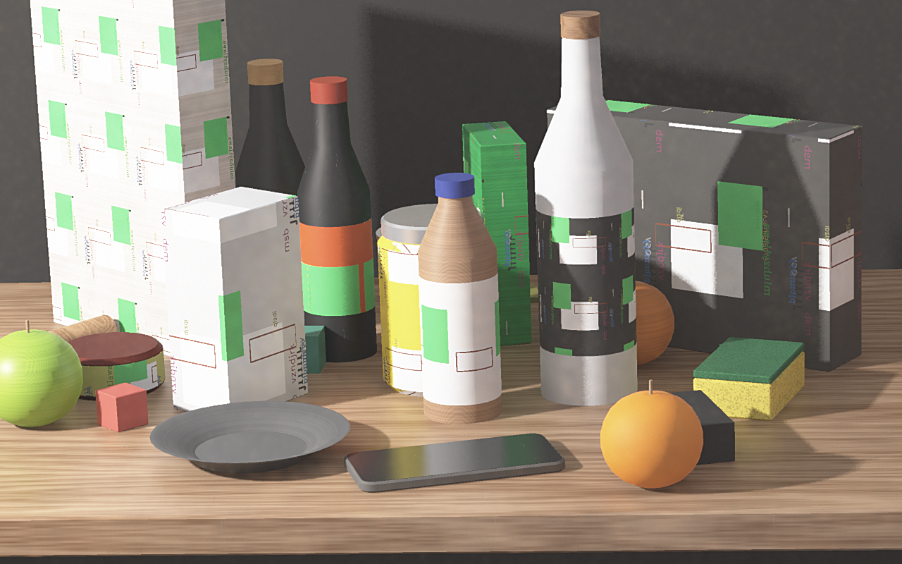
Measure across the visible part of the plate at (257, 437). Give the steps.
Physical size ≈ 14.5 cm
Edge pixels: (150, 437), (344, 437)
Apparent size = 344 - 150 = 194 px
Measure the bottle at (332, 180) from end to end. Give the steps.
Physical size ≈ 23.5 cm
Edge pixels: (327, 77), (342, 361)
Apparent size = √((342 - 327)² + (361 - 77)²) = 284 px
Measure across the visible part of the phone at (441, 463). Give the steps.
Physical size ≈ 15.4 cm
Edge pixels: (350, 474), (557, 451)
Apparent size = √((557 - 350)² + (474 - 451)²) = 208 px
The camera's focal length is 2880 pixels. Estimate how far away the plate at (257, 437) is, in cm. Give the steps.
Distance = focal length × physical size / apparent size = 2880 × 14.5 / 194 = 215.3 cm
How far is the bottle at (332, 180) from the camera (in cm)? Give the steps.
Distance = focal length × physical size / apparent size = 2880 × 23.5 / 284 = 238.3 cm
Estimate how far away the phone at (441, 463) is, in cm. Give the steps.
Distance = focal length × physical size / apparent size = 2880 × 15.4 / 208 = 213.2 cm
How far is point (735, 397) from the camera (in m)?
2.19
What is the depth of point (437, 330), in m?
2.19
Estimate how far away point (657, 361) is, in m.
2.35
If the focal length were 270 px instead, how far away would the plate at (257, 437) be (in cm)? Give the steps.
Distance = focal length × physical size / apparent size = 270 × 14.5 / 194 = 20.2 cm
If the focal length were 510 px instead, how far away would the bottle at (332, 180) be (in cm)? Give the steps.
Distance = focal length × physical size / apparent size = 510 × 23.5 / 284 = 42.2 cm
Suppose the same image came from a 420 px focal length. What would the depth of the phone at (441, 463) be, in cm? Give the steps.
Distance = focal length × physical size / apparent size = 420 × 15.4 / 208 = 31.1 cm
